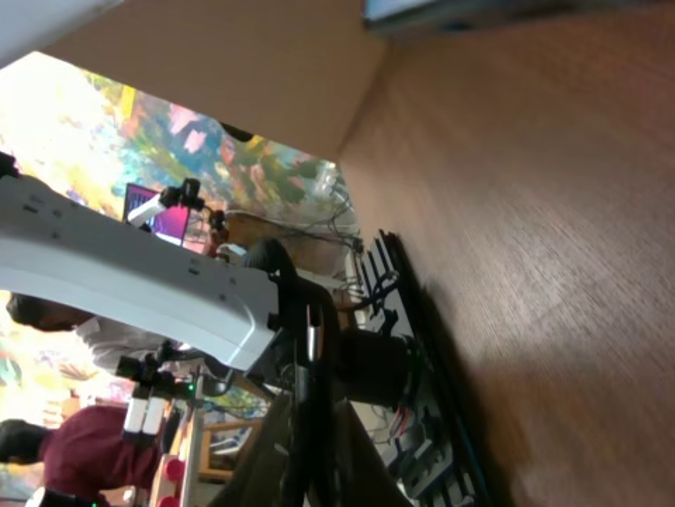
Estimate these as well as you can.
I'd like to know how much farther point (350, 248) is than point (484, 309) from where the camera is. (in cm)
216 cm.
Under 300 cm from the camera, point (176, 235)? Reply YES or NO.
YES.
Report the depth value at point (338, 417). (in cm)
8 cm.
